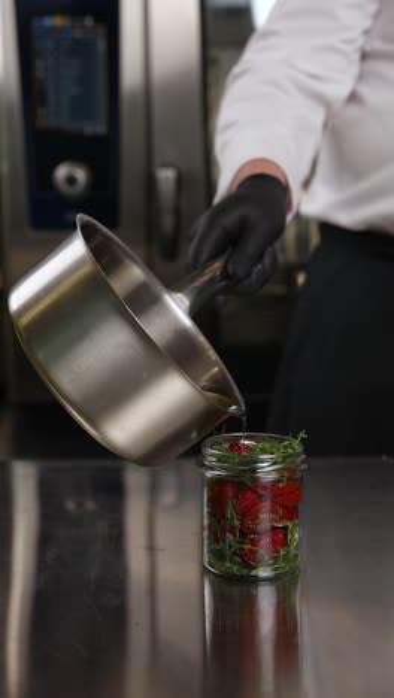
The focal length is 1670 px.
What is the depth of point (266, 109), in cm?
180.1
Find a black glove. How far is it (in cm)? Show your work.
Position in the image: (244, 231)
Opposite edges: (229, 279), (270, 176)
Span in pixels = √((270 - 229)² + (279 - 176)²) = 111 px
True span ≈ 10.7 cm
Distance from the camera = focal length × true span / span in pixels = 1670 × 10.7 / 111 = 161.0 cm
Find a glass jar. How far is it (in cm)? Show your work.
Position in the image: (252, 504)
Opposite edges: (251, 577), (254, 434)
Span in pixels = √((254 - 251)² + (577 - 434)²) = 143 px
True span ≈ 11.7 cm
Distance from the camera = focal length × true span / span in pixels = 1670 × 11.7 / 143 = 136.6 cm
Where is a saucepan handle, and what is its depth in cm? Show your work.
Position in the image: (202, 285)
Opposite edges: (179, 303), (227, 255)
Span in pixels = √((227 - 179)² + (303 - 255)²) = 68 px
True span ≈ 6.0 cm
Distance from the camera = focal length × true span / span in pixels = 1670 × 6.0 / 68 = 147.4 cm
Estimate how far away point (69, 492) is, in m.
1.652
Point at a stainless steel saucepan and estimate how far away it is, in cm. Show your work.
Position in the image: (123, 346)
Opposite edges: (48, 257), (200, 436)
Span in pixels = √((200 - 48)² + (436 - 257)²) = 235 px
True span ≈ 18.8 cm
Distance from the camera = focal length × true span / span in pixels = 1670 × 18.8 / 235 = 133.6 cm
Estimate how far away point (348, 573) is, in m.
1.386
